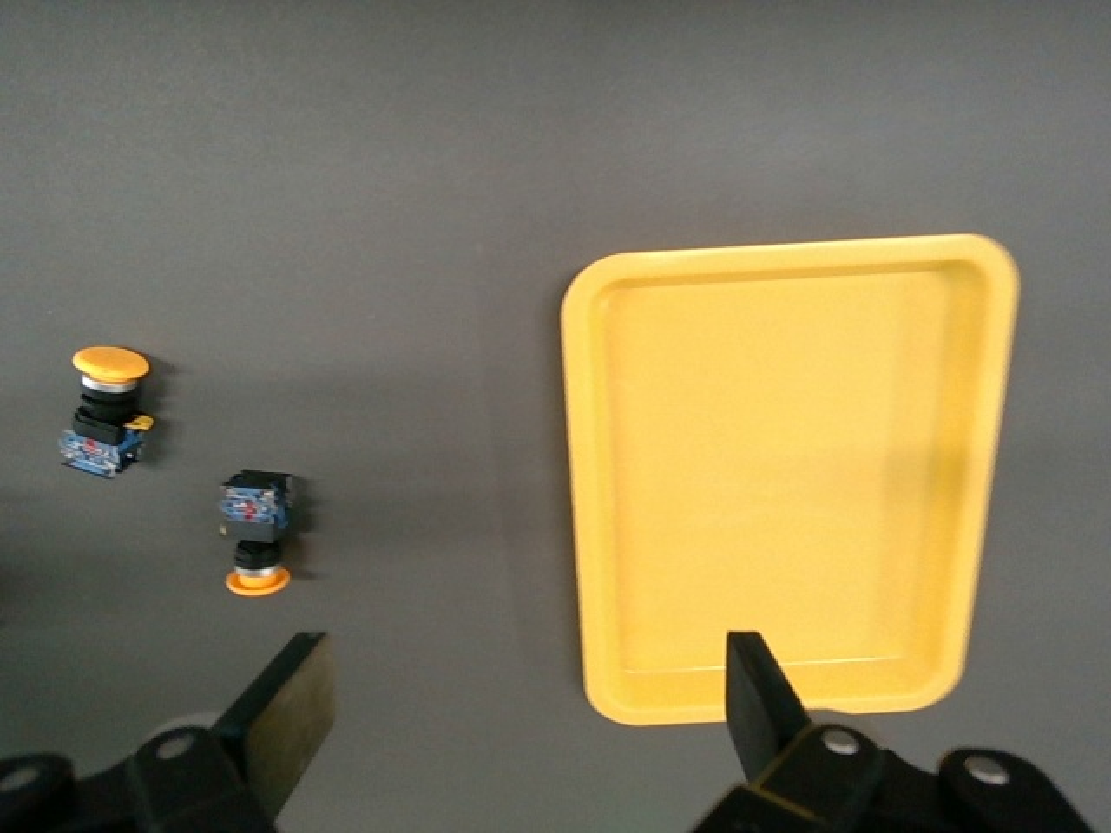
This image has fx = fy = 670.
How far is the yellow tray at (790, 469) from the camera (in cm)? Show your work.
Physical size ≈ 26.8 cm
Opposite edges: (571, 493), (994, 469)
Size in pixels = √((994 − 571)² + (493 − 469)²) = 424 px
Distance from the camera = focal length × physical size ÷ size in pixels = 670 × 26.8 ÷ 424 = 42.3 cm
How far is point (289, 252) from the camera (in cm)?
41.4
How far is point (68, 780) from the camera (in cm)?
10.0
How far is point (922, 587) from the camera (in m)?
0.48
